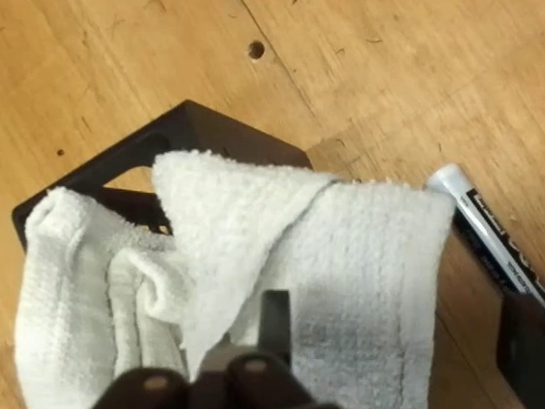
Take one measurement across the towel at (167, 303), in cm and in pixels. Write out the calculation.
True size ≈ 13.4 cm
Endpoints: (20, 298), (433, 313)
Size in pixels = sqrt((433 - 20)^2 + (313 - 298)^2) = 413 px
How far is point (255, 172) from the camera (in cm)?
18.3
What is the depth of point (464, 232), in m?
0.289
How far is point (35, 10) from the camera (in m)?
0.383
